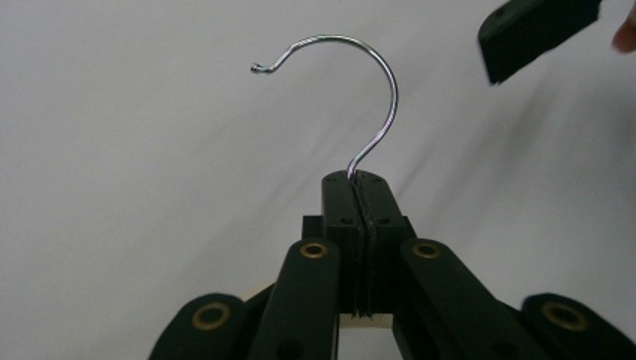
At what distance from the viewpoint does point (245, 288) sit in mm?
144

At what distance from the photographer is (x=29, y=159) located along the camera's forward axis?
179mm

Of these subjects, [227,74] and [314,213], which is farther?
[227,74]

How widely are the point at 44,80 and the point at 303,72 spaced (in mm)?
167

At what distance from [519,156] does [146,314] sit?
20.1 centimetres

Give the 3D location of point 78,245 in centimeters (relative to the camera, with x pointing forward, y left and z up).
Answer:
(15.5, 11.5, -3.1)

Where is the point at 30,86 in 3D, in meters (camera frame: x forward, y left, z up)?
(0.205, 0.183, 0.060)

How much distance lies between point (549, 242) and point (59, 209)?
0.794 ft

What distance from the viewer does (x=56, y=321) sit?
138 millimetres

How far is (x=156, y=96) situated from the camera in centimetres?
20.1

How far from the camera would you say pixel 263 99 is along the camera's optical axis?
7.83 inches

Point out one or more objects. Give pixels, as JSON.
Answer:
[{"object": "metal hook", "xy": [395, 90]}]

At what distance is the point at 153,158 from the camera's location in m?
0.179

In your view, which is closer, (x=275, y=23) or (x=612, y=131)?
(x=612, y=131)

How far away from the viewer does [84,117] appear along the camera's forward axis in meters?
0.193

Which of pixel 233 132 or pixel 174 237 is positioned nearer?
pixel 174 237

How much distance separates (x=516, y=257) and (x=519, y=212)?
2.4 cm

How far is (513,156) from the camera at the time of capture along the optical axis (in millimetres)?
177
